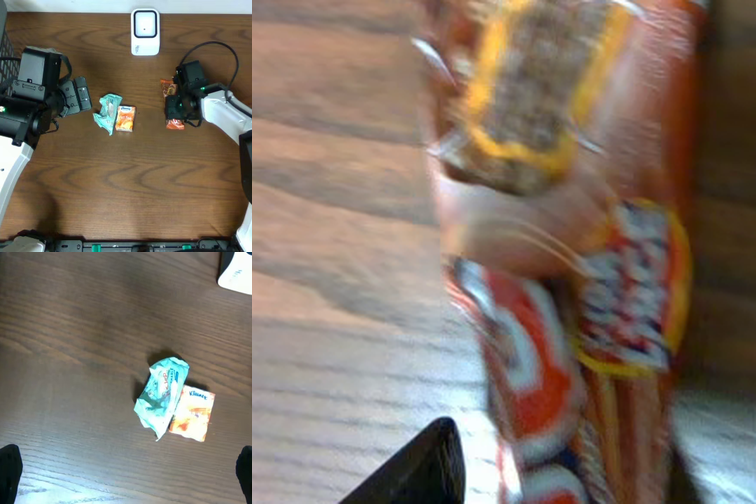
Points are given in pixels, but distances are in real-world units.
A straight line from the spot at pixel (x=285, y=442) to the spot at pixel (x=573, y=485) would be 2.8 in long.
By my estimate, the spot at pixel (x=573, y=485) is 3.2 in from the camera.
The image puts the spot at pixel (x=447, y=487) at a depth of 3.5 in.
